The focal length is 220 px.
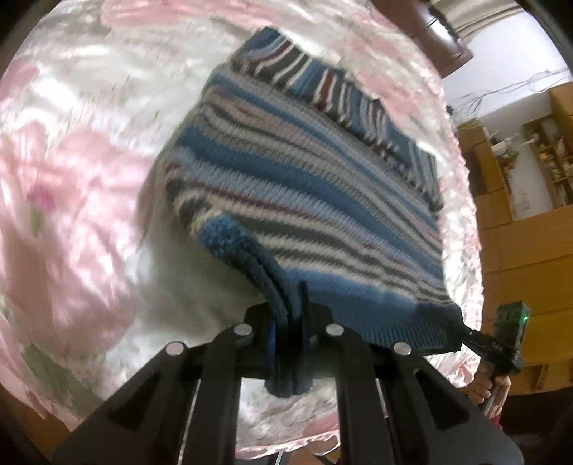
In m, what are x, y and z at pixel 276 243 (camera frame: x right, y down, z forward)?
(-0.010, 0.006, 0.191)

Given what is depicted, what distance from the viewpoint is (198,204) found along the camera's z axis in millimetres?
131

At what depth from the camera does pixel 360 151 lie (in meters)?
0.334

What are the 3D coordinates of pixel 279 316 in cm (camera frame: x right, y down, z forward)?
(-0.4, 3.6, 9.4)

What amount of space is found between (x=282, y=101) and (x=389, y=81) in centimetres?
59.6

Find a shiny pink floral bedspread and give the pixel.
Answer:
(79, 185)

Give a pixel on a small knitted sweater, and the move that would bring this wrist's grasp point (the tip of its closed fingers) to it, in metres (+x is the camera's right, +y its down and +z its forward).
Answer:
(304, 179), offset (0.017, -0.093, 0.092)

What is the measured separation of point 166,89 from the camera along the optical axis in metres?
0.162

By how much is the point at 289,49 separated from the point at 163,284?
1.370ft

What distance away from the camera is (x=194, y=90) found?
184 mm

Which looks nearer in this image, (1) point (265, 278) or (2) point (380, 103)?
(1) point (265, 278)

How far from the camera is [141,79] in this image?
0.145 metres

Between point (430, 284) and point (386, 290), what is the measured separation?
6.18 inches

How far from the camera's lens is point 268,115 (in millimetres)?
225

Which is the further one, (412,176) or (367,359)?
(412,176)

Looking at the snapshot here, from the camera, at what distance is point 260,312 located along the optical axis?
0.096m

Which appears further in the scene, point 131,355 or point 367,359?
point 131,355

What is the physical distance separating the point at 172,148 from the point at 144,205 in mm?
57

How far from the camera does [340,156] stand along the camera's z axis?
0.940 feet
